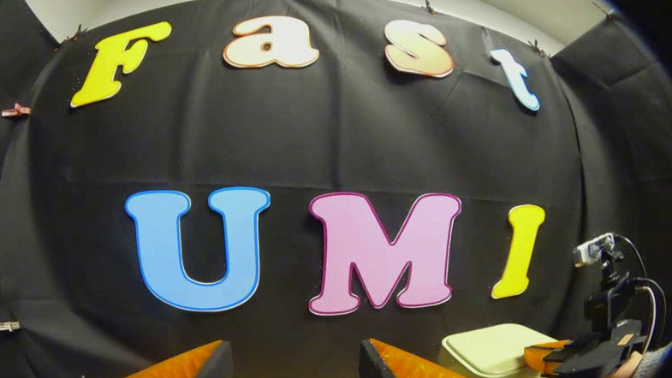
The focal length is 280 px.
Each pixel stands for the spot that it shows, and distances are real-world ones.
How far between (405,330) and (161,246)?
2.030ft

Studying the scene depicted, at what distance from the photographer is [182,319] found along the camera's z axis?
48.8cm

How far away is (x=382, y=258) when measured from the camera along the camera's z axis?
1.876 ft

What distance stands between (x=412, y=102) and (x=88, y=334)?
110.5 centimetres

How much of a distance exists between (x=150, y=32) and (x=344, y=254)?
862mm

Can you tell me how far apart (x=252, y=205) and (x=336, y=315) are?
329 millimetres

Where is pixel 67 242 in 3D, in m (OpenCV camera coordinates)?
(-0.674, 0.128, 0.429)

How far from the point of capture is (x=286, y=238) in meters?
0.55

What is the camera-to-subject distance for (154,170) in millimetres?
500

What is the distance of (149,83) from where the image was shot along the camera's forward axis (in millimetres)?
516

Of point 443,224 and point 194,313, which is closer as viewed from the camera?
point 194,313

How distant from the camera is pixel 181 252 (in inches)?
19.61

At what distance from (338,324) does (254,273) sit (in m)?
0.24

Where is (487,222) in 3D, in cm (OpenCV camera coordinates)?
(40.0, 8.5, 63.4)

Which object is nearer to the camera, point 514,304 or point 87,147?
point 87,147

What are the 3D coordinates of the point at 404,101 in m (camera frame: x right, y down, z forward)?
(0.168, -0.240, 0.615)

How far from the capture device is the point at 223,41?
56.4cm

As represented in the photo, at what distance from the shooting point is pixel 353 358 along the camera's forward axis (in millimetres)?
552

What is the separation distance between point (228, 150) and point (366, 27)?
0.54 meters

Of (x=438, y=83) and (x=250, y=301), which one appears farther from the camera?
(x=438, y=83)

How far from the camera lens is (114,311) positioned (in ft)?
1.46
